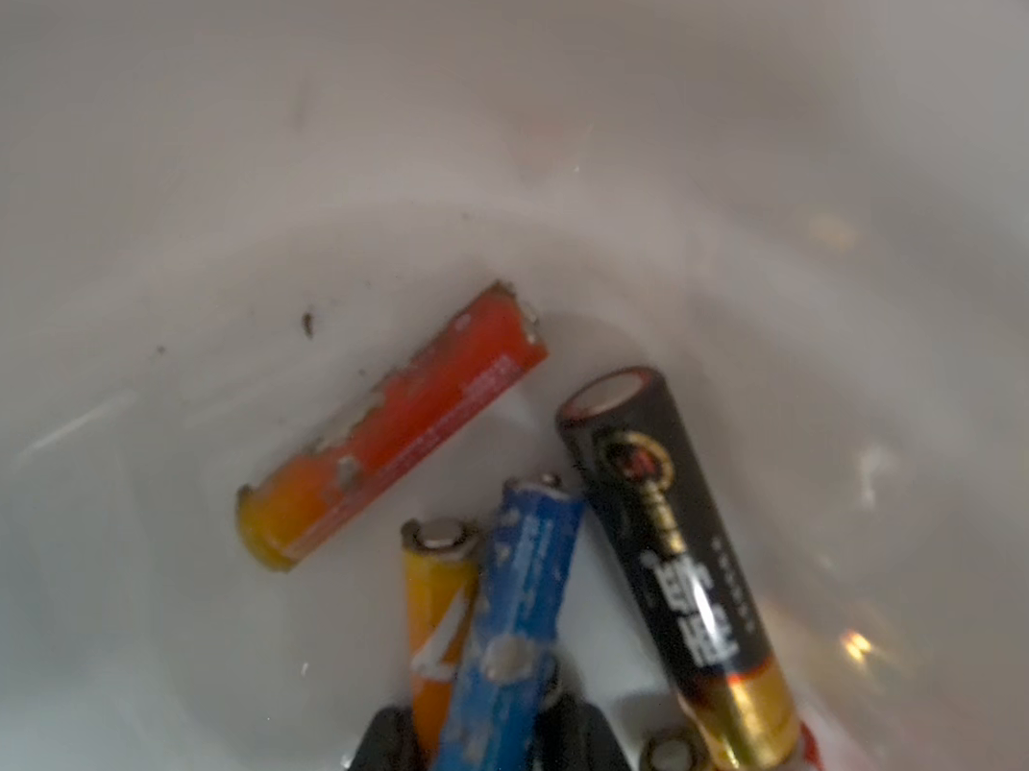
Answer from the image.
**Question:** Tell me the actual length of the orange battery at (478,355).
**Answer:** Somewhere around 4.8cm.

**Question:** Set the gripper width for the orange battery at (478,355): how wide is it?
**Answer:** I'd say 1.0cm.

